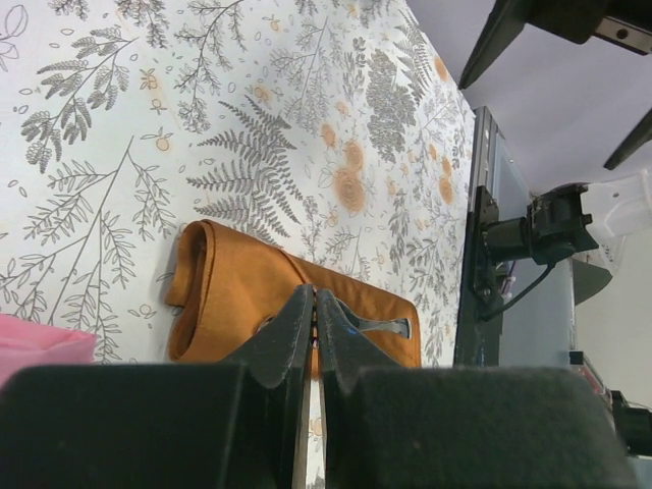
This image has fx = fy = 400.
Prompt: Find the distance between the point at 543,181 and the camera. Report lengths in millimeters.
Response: 851 mm.

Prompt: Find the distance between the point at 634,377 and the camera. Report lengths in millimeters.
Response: 1810 mm.

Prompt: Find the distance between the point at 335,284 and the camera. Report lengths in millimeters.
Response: 320 mm.

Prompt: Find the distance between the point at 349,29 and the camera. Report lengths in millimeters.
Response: 449 mm.

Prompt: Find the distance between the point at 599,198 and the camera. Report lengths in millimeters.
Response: 481 mm.

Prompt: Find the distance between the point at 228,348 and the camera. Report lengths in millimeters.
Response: 238 mm.

